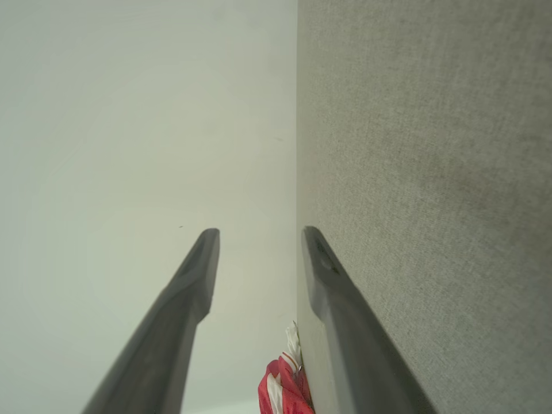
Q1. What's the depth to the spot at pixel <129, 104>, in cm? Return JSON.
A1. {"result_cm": 54.2}

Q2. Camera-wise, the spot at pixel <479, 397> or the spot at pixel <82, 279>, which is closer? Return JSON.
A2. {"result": "spot at pixel <479, 397>"}

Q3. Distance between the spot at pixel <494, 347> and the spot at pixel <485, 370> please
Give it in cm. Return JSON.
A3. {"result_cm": 1.6}

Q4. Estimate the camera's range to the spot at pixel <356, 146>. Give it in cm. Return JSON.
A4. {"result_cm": 21.5}

